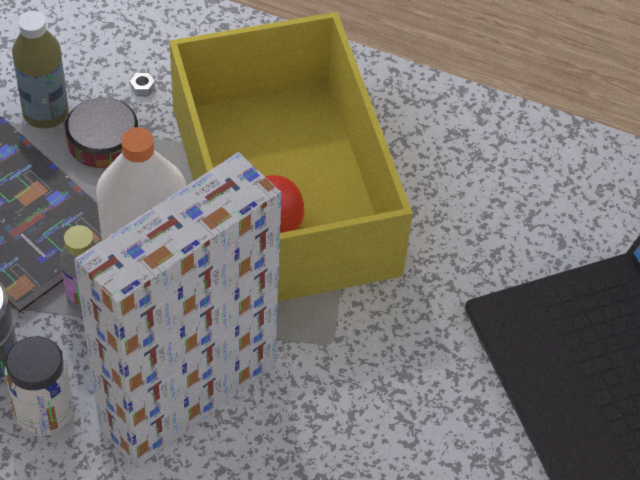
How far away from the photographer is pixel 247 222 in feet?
4.779

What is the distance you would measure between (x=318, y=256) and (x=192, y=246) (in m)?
0.312

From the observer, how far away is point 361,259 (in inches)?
68.59

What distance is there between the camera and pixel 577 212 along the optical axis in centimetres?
185.8

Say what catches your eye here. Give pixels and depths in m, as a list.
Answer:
- can [98,130]: 1.852 m
- book [36,218]: 1.794 m

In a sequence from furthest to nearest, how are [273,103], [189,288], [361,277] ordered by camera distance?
[273,103]
[361,277]
[189,288]

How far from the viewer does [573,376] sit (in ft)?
5.625

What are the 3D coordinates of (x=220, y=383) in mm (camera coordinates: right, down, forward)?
(-103, 148, 1648)

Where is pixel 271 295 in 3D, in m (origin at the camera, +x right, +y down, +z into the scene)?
(-0.049, 0.056, 1.594)

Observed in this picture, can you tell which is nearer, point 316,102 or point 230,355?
point 230,355

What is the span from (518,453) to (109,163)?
0.580 m

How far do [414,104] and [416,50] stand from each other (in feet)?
3.715

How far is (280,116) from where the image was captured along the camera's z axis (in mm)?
1917

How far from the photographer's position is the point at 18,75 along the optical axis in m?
1.832

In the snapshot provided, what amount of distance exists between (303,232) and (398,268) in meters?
0.152

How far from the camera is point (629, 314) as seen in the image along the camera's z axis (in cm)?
176.4

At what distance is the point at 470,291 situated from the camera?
1.787 metres

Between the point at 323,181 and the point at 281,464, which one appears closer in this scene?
the point at 281,464
